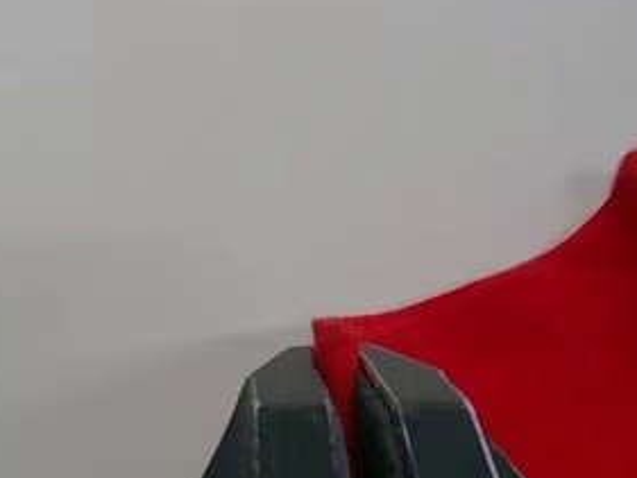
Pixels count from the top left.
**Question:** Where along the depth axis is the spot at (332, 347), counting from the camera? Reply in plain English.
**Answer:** 91 millimeters.

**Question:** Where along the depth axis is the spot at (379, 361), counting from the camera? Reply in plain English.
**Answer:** 85 millimeters.

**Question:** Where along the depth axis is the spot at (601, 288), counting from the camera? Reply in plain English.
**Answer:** 119 millimeters.

